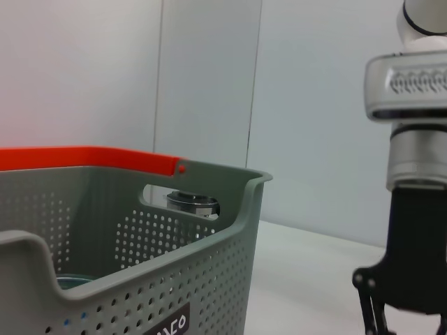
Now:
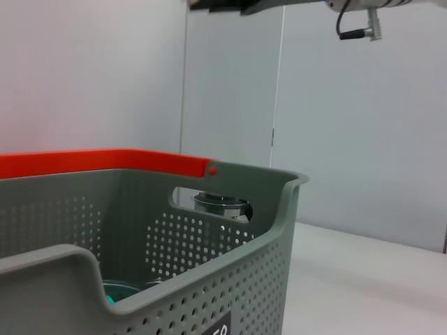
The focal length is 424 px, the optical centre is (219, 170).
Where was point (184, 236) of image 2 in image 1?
[154, 233]
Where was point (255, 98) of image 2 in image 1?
[231, 100]
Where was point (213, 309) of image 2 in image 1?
[171, 300]
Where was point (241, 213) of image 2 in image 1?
[212, 212]
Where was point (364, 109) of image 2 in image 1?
[336, 112]
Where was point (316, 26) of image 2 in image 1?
[291, 31]
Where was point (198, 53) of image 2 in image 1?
[173, 54]
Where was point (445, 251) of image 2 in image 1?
hidden
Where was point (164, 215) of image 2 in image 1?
[134, 212]
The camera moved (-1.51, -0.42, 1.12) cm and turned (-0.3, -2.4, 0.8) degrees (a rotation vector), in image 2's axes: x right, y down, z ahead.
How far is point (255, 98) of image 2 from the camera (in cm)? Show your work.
Match in image 1: (231, 100)
Lens distortion: small
With the camera's turn undone = (231, 100) rotated by (0.3, 2.4, -0.8) degrees = (248, 97)
Disparity in x = 248 - 255 = -7 px, too small to triangulate
Depth ≈ 89.6 cm
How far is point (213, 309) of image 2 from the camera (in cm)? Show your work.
Match in image 1: (171, 300)
Lens distortion: small
With the camera's turn undone = (171, 300) rotated by (0.3, 2.4, -0.8) degrees = (191, 298)
Disparity in x = 191 - 213 = -22 px
Pixels from centre = 191 - 219 = -28 px
Depth = (focal length × move right - pixels from centre × move ahead) / disparity = (424 × (-1.51) - (-28) × 1.12) / (-22) = (-640.24 - (-31.36)) / (-22) = -608.88 / (-22) = 27.7 cm
